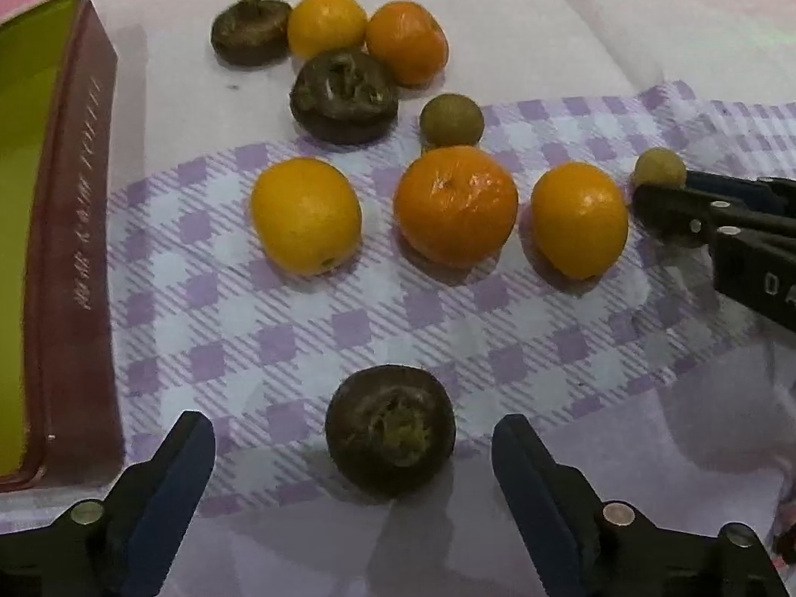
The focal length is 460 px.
**Question:** From the camera's view, does putting your hand on the right side of the dark wrinkled fruit at pixel 389,419 and pushing move the dark wrinkled fruit at pixel 389,419 toward the dark brown fruit at pixel 251,32?
**Answer:** yes

**Question:** If only the right half of the picture were kept, would the dark brown fruit at pixel 251,32 be cropped out?
**Answer:** yes

**Question:** If the image is revealed gradually from the bottom up, which of the dark wrinkled fruit at pixel 389,419 or the dark brown fruit at pixel 251,32 appears first?
**Answer:** the dark wrinkled fruit

**Question:** If this photo were turned upside down, which would then appear lower in it: the dark brown fruit at pixel 251,32 or the dark wrinkled fruit at pixel 389,419?
**Answer:** the dark brown fruit

